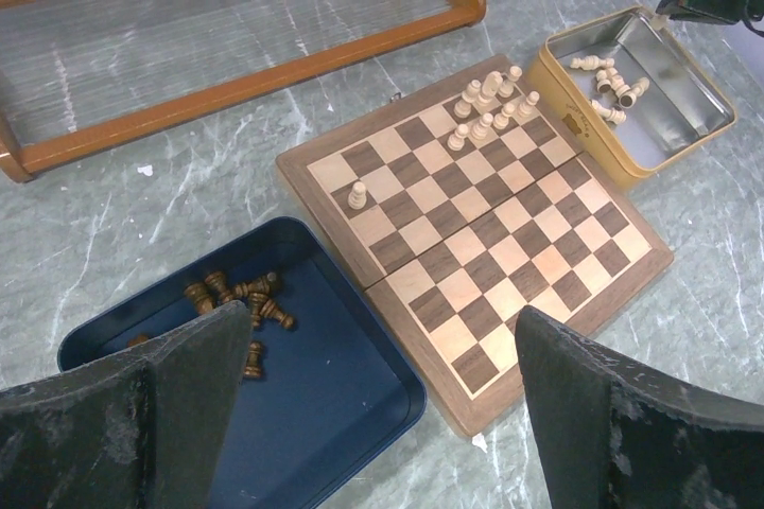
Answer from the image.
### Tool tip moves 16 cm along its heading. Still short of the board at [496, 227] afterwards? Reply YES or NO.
YES.

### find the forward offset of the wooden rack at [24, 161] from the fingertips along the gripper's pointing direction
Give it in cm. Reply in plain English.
Moving straight along its axis, the tool tip reaches the level of the wooden rack at [24, 161] after 19.8 cm.

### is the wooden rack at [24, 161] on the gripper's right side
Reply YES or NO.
NO.

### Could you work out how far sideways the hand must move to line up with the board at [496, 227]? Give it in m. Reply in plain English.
With respect to the gripper tips, the lateral displacement of the board at [496, 227] is 0.094 m to the right.

